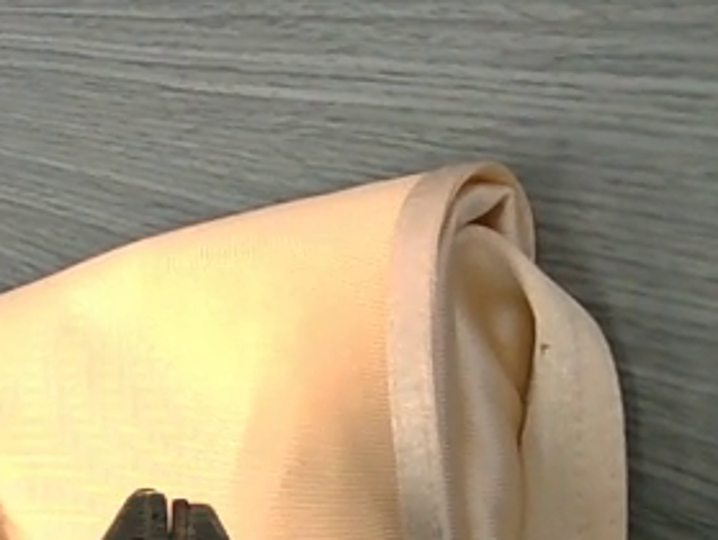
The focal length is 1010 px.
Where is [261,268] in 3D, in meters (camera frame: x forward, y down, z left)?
(0.177, 0.000, 0.017)

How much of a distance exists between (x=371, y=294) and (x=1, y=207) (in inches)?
5.45

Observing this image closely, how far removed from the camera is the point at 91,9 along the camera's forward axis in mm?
246

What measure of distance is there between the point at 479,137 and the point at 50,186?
0.391ft

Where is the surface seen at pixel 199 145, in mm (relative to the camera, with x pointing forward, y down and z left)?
(217, -26, 34)

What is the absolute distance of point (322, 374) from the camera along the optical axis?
0.166 m

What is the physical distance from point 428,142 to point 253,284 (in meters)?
0.039

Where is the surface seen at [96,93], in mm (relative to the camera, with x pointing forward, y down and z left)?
(240, -42, 63)

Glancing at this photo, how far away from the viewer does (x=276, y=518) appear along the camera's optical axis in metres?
0.166

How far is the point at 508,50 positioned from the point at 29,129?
13.4 cm

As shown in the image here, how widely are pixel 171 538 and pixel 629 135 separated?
9.2 cm

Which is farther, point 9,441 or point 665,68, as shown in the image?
point 9,441

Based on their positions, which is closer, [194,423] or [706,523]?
[706,523]

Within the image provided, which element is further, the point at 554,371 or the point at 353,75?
the point at 353,75

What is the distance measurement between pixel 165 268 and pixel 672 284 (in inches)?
3.52

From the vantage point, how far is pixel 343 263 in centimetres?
16.6

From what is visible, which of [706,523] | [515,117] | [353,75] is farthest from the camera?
[353,75]

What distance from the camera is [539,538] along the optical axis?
148 millimetres

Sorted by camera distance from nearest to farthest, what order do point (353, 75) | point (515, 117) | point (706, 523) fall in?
point (706, 523) → point (515, 117) → point (353, 75)

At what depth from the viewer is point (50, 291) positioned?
0.215 m

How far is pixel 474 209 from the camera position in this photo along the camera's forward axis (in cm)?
15.6

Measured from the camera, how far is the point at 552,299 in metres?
0.152

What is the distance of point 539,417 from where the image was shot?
0.491ft
